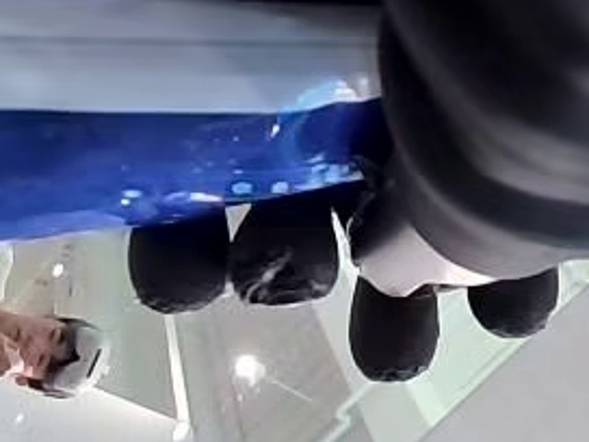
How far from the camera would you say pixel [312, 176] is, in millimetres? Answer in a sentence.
The camera sees pixel [312, 176] at a depth of 98 mm.
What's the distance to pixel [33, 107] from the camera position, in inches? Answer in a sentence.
Pixel [33, 107] has a depth from the camera of 3 in.
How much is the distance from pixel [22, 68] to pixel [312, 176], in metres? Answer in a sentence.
The segment joining pixel [22, 68] and pixel [312, 176] has a length of 0.04 m.
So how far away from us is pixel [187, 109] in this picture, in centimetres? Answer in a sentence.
Measured from the camera, pixel [187, 109] is 9 cm away.
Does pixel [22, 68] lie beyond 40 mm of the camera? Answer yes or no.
Yes.
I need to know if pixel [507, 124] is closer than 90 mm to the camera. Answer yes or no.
Yes.
